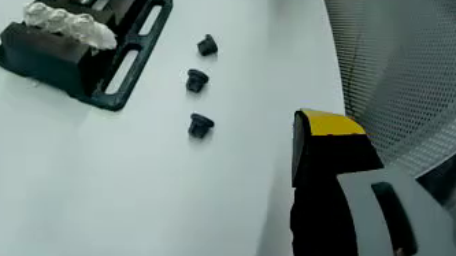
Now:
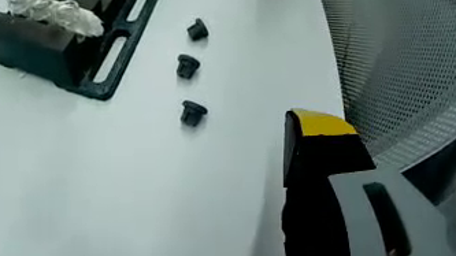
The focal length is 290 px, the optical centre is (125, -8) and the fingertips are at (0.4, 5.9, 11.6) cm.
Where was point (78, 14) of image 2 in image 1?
[93, 27]
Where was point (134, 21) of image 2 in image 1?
[146, 35]
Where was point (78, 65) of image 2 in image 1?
[91, 76]
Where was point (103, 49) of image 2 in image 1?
[115, 62]
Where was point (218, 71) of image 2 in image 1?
[226, 86]
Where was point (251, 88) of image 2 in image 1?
[257, 102]
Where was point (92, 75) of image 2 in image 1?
[104, 87]
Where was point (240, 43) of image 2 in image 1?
[248, 59]
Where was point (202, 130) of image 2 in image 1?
[209, 142]
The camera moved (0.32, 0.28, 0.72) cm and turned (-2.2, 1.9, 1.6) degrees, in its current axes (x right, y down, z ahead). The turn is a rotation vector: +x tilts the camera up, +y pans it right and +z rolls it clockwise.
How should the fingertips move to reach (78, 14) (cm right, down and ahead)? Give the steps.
In image 1: (93, 27)
Lens distortion: small
With the camera's turn undone = (93, 27) rotated by (2.2, -1.9, -1.6) degrees = (84, 17)
Disparity in x = 84 - 78 = 6 px, too small to triangulate
Depth ≈ 21.8 cm
Right of the camera = (x - centre x) · depth / focal length = (78 - 125) · 21.8 / 290 = -3.5 cm
Down from the camera = (y - centre y) · depth / focal length = (14 - (-8)) · 21.8 / 290 = 1.7 cm
Offset = (right, down, depth) - fingertips = (-3.5, 1.7, 21.8) - (0.4, 5.9, 11.6) = (-3.9, -4.2, 10.2) cm
Would closing now pinch that exact spot? no
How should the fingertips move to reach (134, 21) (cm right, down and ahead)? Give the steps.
In image 1: (146, 35)
Lens distortion: small
With the camera's turn undone = (146, 35) rotated by (2.2, -1.9, -1.6) degrees = (137, 23)
Disparity in x = 137 - 134 = 3 px, too small to triangulate
Depth ≈ 27.0 cm
Right of the camera = (x - centre x) · depth / focal length = (134 - 125) · 27.0 / 290 = 0.8 cm
Down from the camera = (y - centre y) · depth / focal length = (21 - (-8)) · 27.0 / 290 = 2.7 cm
Offset = (right, down, depth) - fingertips = (0.8, 2.7, 27.0) - (0.4, 5.9, 11.6) = (0.4, -3.2, 15.4) cm
Would closing now pinch that exact spot? no
